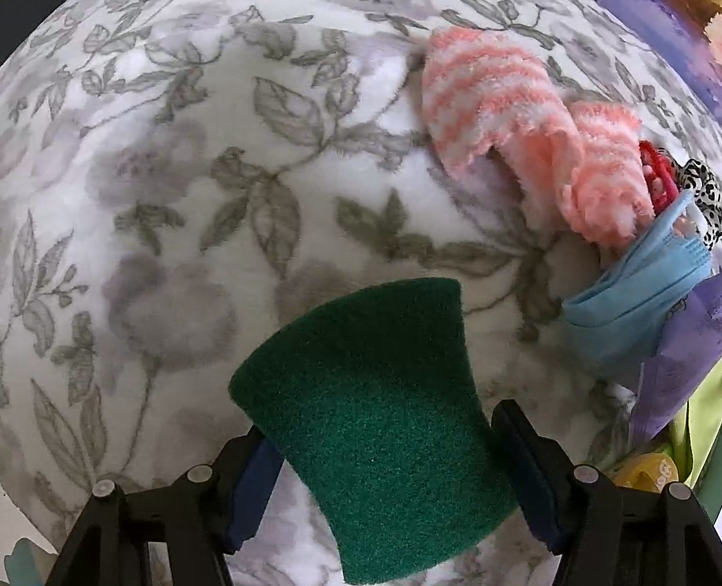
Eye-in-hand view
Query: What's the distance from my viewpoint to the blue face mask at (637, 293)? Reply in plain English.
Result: Its depth is about 0.105 m.
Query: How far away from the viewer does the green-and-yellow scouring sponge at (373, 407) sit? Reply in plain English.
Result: It's about 0.091 m away.
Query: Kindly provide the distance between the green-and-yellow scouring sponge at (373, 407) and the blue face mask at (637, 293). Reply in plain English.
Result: Straight line: 0.108 m.
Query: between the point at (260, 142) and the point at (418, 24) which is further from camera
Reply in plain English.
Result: That would be the point at (418, 24).
